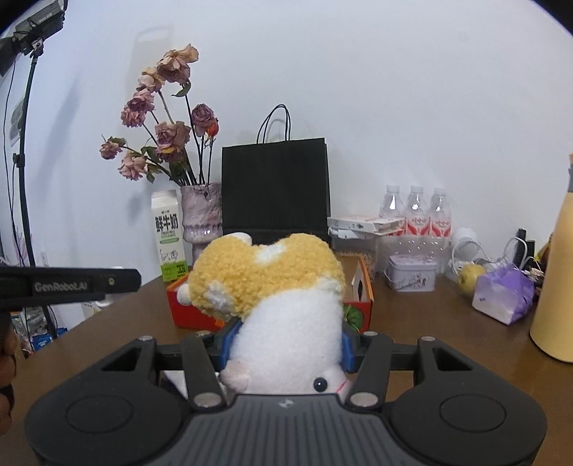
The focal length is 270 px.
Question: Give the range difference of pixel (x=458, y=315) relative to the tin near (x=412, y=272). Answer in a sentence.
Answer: My estimate is -0.109 meters.

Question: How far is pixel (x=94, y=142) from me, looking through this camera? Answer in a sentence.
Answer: Its depth is about 0.791 meters.

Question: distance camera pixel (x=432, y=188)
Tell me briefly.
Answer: 0.585 meters, roughly.

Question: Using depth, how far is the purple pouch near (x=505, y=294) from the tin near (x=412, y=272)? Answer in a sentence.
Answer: I'd say 0.211 meters.

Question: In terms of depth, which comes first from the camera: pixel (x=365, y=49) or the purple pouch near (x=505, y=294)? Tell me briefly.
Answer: The purple pouch near (x=505, y=294), it seems.

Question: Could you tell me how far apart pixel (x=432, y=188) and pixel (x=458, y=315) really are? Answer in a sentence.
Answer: They're about 0.336 meters apart.

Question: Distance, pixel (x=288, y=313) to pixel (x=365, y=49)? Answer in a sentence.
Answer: They're about 0.734 meters apart.

